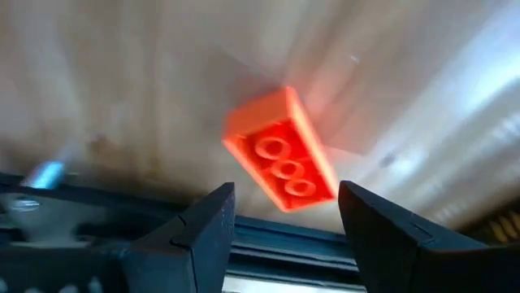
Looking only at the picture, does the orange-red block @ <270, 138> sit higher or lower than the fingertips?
Higher.
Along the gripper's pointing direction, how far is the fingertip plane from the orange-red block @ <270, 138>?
0.009 m forward.
